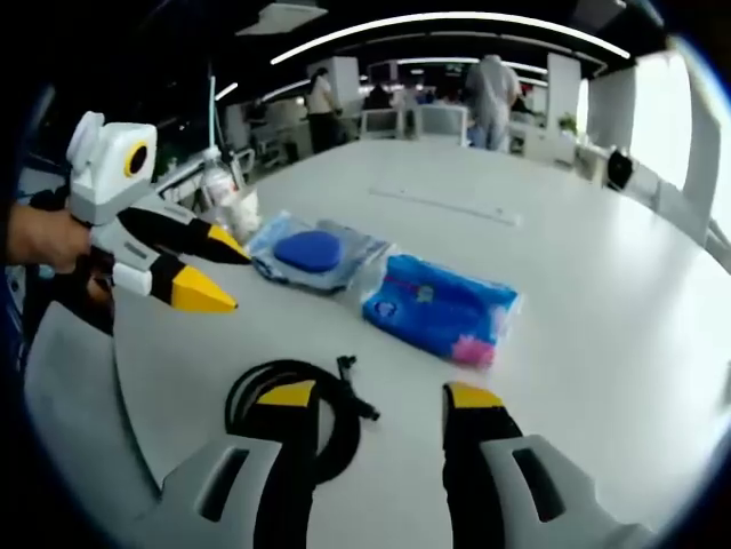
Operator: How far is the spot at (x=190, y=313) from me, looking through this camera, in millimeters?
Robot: 258 millimeters.
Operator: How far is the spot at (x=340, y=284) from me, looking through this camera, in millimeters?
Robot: 254 millimeters.
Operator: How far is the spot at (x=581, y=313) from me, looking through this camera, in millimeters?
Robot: 205 millimeters.
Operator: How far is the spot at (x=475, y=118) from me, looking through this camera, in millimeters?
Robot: 1919 millimeters.
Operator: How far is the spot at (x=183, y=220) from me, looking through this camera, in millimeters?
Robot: 156 millimeters.
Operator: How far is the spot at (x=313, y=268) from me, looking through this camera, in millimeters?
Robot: 290 millimeters.
